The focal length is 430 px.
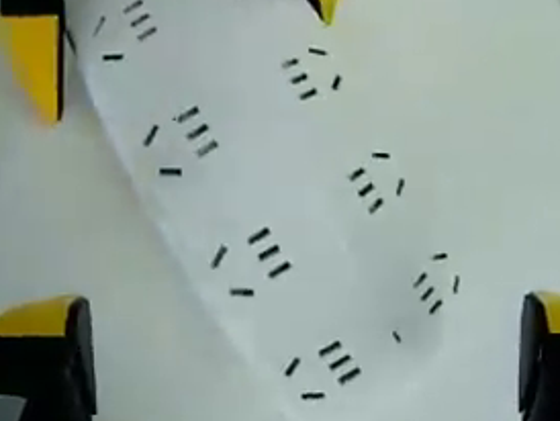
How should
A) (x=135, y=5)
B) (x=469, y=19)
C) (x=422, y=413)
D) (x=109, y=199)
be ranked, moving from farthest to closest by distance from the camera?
1. (x=469, y=19)
2. (x=422, y=413)
3. (x=109, y=199)
4. (x=135, y=5)

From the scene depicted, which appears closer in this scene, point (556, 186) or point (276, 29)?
point (276, 29)

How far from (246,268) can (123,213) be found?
0.171 ft

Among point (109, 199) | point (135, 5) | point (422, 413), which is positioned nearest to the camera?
point (135, 5)

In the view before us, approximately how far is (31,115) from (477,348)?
0.215 m

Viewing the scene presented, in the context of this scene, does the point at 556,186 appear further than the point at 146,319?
Yes

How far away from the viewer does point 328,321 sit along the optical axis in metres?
0.138

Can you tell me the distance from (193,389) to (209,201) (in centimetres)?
7.5

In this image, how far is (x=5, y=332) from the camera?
8.5 cm

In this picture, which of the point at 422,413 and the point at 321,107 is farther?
the point at 422,413

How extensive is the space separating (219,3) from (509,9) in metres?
0.174

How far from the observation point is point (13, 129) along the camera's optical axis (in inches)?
5.69

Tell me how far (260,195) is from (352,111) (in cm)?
4.6

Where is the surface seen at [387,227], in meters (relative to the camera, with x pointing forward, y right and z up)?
(0.145, 0.036, -0.007)

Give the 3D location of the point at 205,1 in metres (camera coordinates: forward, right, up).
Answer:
(0.134, -0.027, 0.071)

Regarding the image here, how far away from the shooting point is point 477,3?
0.198m

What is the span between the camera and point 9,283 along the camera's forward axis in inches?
5.55

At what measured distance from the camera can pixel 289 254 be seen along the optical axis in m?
0.137

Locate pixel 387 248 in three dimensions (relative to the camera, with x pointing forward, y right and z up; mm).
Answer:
(144, 36, -14)

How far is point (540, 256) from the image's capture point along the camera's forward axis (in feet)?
0.634

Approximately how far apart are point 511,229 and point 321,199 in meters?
0.112

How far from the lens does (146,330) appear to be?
152 mm

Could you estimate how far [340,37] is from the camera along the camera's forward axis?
177 mm
